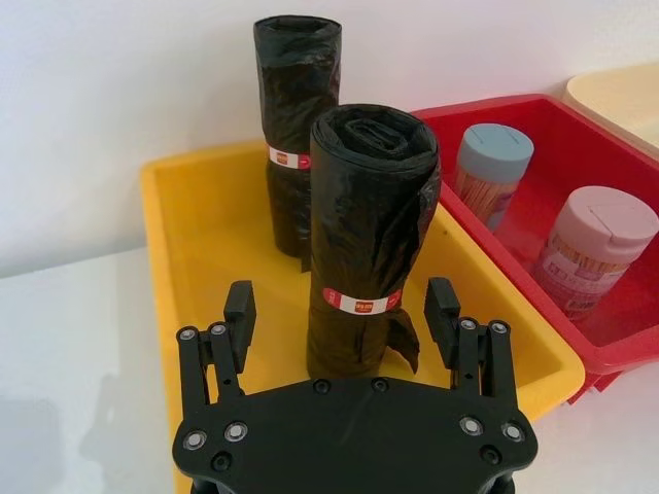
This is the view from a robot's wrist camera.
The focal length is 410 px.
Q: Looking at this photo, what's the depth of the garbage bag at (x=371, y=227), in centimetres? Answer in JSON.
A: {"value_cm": 14.5}
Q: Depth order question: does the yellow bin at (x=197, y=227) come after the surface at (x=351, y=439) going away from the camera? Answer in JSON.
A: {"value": true}
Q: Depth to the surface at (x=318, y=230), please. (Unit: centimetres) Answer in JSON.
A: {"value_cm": 16.2}
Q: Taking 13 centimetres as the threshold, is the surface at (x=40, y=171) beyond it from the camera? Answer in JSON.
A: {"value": true}
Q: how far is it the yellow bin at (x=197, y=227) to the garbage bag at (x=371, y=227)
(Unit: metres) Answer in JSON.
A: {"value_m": 0.213}
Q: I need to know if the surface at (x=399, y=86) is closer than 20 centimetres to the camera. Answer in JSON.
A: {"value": false}
